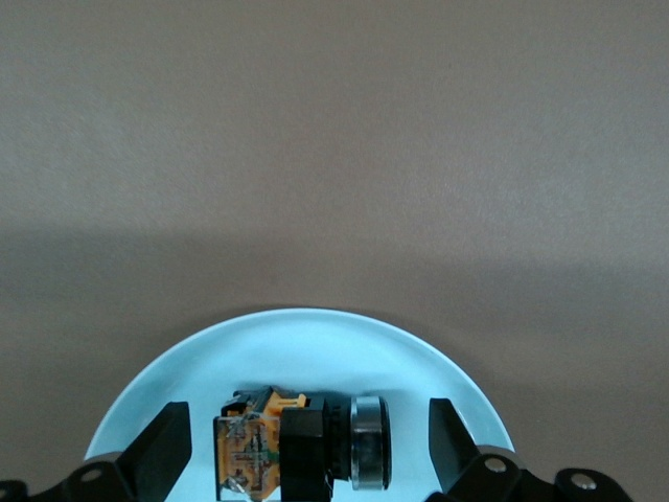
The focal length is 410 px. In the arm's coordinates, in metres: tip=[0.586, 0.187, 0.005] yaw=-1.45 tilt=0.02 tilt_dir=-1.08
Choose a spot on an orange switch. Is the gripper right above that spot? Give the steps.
Orange switch: pixel (302, 456)
Spot straight below the gripper: (312, 408)
Gap right in the picture ≈ -0.003 m
Gap up in the picture ≈ -0.011 m
Picture right, in the arm's axes = (cos(yaw), sin(yaw)) = (cos(-1.45), sin(-1.45)) = (0.121, -0.993)
Picture up, in the arm's axes = (-sin(yaw), cos(yaw)) = (0.993, 0.121)
Move = gap right × picture right + gap up × picture up = -0.003 × (0.121, -0.993) + (-0.011) × (0.993, 0.121) = (-0.011, 0.002) m
New position = tip + move = (0.586, 0.187) + (-0.011, 0.002) = (0.575, 0.189) m
Distance to move = √((-0.011)² + 0.002²) = 0.011 m
Lined up (within 0.02 m)? 0.011 < 0.02, so yes
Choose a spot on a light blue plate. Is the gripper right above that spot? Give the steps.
Light blue plate: pixel (313, 346)
Spot straight below the gripper: (312, 408)
Gap right in the picture ≈ 0.001 m
Gap up in the picture ≈ 0.021 m
Picture right, in the arm's axes = (cos(yaw), sin(yaw)) = (cos(-1.45), sin(-1.45)) = (0.121, -0.993)
Picture up, in the arm's axes = (-sin(yaw), cos(yaw)) = (0.993, 0.121)
Move = gap right × picture right + gap up × picture up = 0.001 × (0.121, -0.993) + 0.021 × (0.993, 0.121) = (0.021, 0.002) m
New position = tip + move = (0.586, 0.187) + (0.021, 0.002) = (0.607, 0.189) m
Distance to move = √(0.021² + 0.002²) = 0.021 m
Lined up (within 0.02 m)? 0.021 ≥ 0.02, so no
